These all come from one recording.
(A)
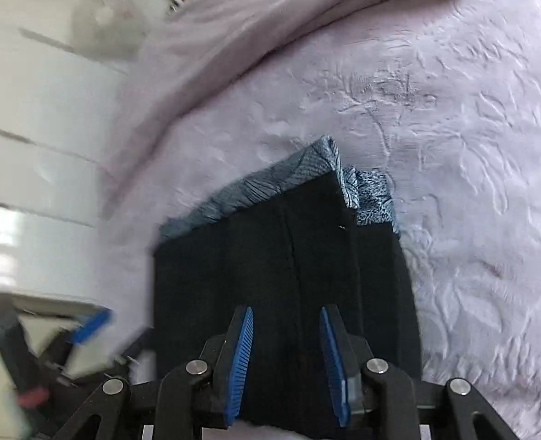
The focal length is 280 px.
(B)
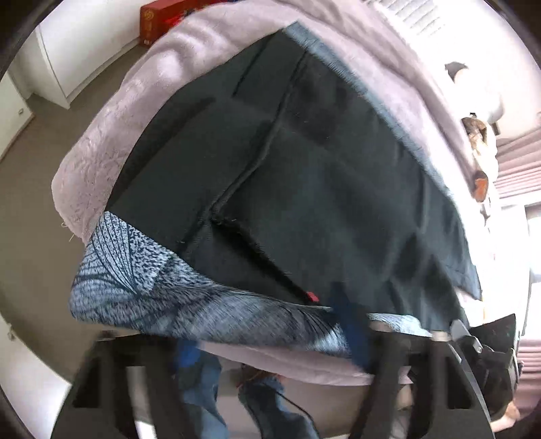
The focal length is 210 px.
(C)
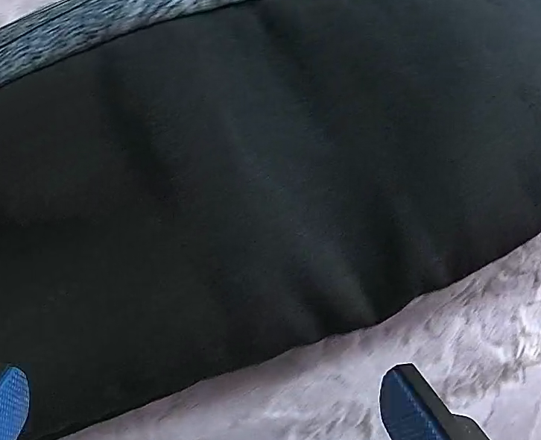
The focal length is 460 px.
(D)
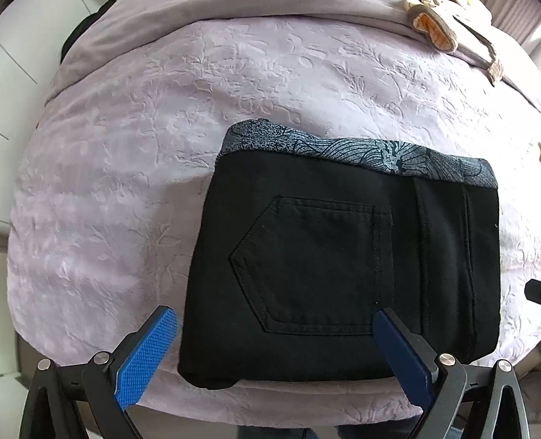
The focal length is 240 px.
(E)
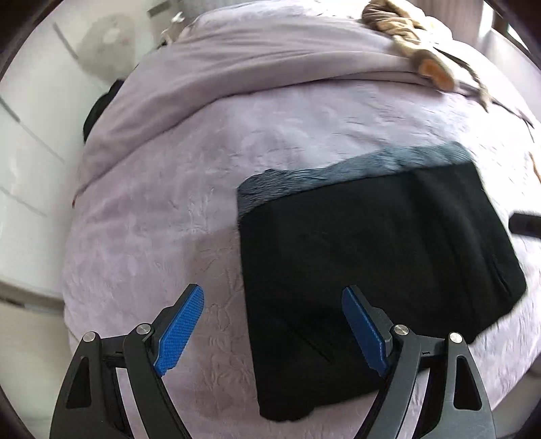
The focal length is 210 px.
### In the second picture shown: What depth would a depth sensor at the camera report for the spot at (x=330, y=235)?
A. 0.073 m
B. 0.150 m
B. 0.150 m

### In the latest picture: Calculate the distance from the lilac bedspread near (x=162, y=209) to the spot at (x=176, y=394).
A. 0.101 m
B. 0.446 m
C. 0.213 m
C. 0.213 m

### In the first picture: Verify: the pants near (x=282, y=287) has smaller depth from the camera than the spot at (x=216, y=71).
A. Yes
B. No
A. Yes

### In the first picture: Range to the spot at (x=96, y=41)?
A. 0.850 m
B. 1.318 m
B. 1.318 m

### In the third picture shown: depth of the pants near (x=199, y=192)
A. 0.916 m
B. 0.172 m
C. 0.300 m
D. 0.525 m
B. 0.172 m

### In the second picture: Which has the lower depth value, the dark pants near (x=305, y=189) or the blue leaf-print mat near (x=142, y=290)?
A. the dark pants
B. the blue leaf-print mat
B. the blue leaf-print mat

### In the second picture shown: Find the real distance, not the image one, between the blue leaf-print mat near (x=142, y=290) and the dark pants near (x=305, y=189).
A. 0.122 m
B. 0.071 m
A. 0.122 m

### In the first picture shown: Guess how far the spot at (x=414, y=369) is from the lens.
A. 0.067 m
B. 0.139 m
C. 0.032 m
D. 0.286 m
B. 0.139 m

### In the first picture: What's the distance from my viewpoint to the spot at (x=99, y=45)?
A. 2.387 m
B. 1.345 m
B. 1.345 m

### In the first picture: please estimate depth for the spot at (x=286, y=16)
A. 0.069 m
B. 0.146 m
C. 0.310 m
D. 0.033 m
C. 0.310 m

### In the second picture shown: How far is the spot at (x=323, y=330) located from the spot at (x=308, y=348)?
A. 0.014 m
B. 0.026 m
A. 0.014 m

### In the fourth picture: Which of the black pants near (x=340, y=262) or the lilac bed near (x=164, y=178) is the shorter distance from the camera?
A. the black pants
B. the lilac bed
A. the black pants

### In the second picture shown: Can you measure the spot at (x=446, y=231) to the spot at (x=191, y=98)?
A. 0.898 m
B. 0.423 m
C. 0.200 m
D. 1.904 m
B. 0.423 m

